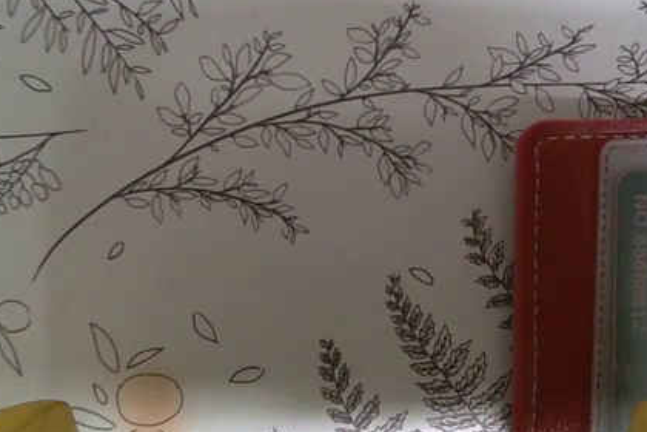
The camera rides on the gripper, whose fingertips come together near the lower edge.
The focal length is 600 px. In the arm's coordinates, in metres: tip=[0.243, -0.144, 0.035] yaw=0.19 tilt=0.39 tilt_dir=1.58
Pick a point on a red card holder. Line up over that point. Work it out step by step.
Red card holder: at (559, 153)
Spot straight below the gripper: (366, 371)
Gap right in the image ≈ 0.034 m
Gap up in the image ≈ 0.041 m
Image right, in the arm's axes = (cos(yaw), sin(yaw)) = (cos(0.19), sin(0.19)) = (0.982, 0.189)
Image up, in the arm's axes = (-sin(yaw), cos(yaw)) = (-0.189, 0.982)
Move = gap right · image right + gap up · image up = 0.034 · (0.982, 0.189) + 0.041 · (-0.189, 0.982) = (0.026, 0.047) m
Goal = tip + move = (0.243, -0.144) + (0.026, 0.047) = (0.269, -0.097) m
Distance to move = √(0.026² + 0.047²) = 0.054 m
Lined up before moving (within 0.02 m)? 0.054 ≥ 0.02, so no
